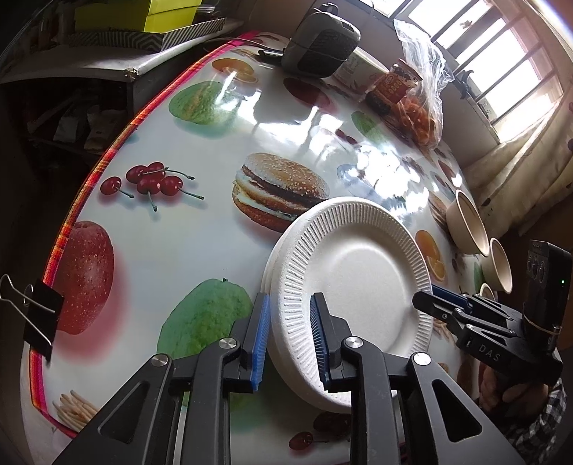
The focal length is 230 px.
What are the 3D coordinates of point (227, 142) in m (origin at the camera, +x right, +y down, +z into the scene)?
(-0.056, -0.085, 0.196)

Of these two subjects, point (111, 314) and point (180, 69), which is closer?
point (111, 314)

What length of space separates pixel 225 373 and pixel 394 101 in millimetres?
514

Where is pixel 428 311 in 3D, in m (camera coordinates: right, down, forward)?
(0.131, 0.071, 0.169)

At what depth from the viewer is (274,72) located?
0.301 meters

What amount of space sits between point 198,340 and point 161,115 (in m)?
0.205

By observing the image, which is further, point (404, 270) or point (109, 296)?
point (404, 270)

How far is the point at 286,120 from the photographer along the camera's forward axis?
0.248 metres

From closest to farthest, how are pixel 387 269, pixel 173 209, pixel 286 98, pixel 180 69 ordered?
pixel 173 209
pixel 387 269
pixel 286 98
pixel 180 69

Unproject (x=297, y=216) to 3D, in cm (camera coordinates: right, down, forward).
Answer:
(0.9, -1.4, 19.4)

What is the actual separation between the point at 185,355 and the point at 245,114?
0.234 meters

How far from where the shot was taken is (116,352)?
9.5 centimetres

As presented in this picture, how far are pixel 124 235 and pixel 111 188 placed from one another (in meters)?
0.043

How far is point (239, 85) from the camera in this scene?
246 millimetres

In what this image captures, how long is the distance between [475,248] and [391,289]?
21.9cm

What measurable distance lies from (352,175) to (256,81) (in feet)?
0.626

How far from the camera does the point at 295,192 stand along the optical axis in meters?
0.205

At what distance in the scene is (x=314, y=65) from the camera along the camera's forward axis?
30.5 cm

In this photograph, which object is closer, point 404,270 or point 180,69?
point 404,270

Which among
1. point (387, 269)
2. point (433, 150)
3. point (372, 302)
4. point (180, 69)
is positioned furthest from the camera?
point (433, 150)

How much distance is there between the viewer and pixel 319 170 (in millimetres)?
233

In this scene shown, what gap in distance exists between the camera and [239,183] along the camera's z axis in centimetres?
18.3

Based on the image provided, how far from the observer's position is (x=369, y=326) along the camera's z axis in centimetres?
16.2
